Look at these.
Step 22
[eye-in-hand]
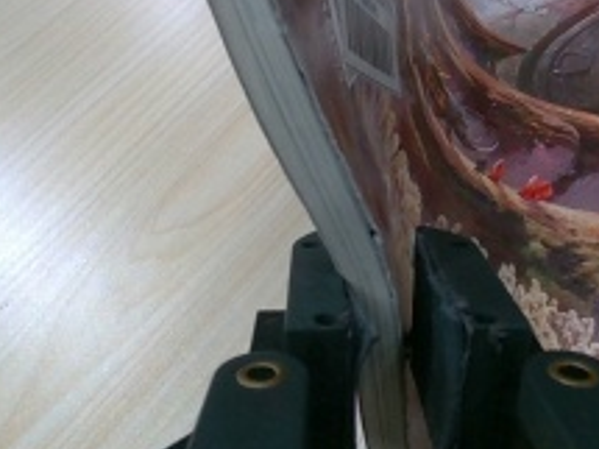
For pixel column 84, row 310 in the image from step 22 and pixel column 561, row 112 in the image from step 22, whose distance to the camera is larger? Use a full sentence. Of the pair pixel column 84, row 310 in the image from step 22 and pixel column 561, row 112 in the image from step 22, the one farther out is pixel column 84, row 310 in the image from step 22.
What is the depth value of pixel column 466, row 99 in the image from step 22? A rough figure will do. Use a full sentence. Pixel column 466, row 99 in the image from step 22 is at a depth of 187 mm.
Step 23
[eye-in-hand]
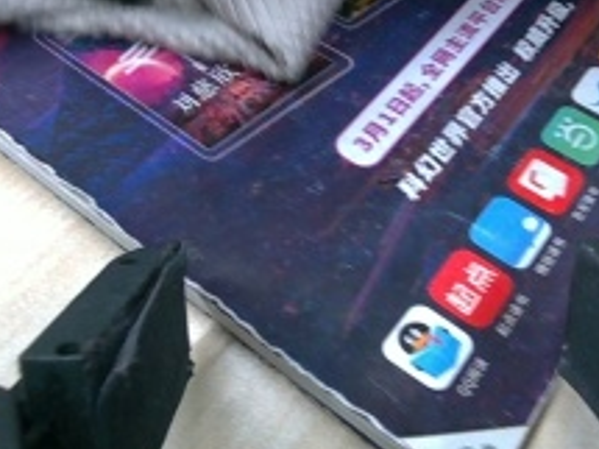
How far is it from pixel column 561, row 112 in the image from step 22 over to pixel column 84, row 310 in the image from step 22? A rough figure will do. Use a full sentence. The distance separating pixel column 561, row 112 in the image from step 22 and pixel column 84, row 310 in the image from step 22 is roughly 170 mm.
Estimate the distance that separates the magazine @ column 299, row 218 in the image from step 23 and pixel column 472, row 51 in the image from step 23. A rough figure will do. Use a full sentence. The direct distance between the magazine @ column 299, row 218 in the image from step 23 and pixel column 472, row 51 in the image from step 23 works out to 59 mm.
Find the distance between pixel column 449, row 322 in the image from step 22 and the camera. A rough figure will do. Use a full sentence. The depth of pixel column 449, row 322 in the image from step 22 is 76 mm.
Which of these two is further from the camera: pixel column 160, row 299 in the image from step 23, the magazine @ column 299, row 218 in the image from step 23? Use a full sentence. In terms of distance to the camera, between pixel column 160, row 299 in the image from step 23 and the magazine @ column 299, row 218 in the image from step 23 the larger belongs to the magazine @ column 299, row 218 in the image from step 23.
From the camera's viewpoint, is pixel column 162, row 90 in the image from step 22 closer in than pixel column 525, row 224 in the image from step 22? No.
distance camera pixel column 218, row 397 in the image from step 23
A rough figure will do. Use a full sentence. The z-distance from the camera to pixel column 218, row 397 in the image from step 23 is 109 mm.
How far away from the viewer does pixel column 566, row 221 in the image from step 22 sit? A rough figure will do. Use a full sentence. Pixel column 566, row 221 in the image from step 22 is at a depth of 156 mm.
